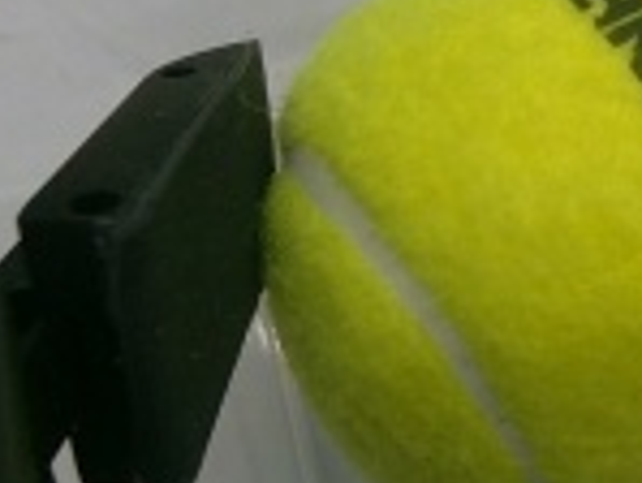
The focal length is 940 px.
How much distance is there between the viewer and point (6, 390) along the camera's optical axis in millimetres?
71

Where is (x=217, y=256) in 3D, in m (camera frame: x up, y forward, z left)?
(-0.001, 0.093, 0.009)

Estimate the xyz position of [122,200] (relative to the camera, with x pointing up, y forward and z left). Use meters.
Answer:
(0.003, 0.080, 0.015)

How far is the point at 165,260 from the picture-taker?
0.269 feet

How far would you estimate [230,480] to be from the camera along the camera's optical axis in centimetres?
14.9

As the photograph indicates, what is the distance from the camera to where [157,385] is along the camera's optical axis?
0.083 meters

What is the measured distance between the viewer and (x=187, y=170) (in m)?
0.086

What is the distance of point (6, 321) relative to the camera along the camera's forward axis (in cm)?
8.0

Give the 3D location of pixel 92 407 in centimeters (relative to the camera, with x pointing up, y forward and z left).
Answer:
(-1.4, 8.4, 1.8)

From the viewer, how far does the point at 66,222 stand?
0.077 meters

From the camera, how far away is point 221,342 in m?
0.095

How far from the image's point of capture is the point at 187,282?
0.285 feet
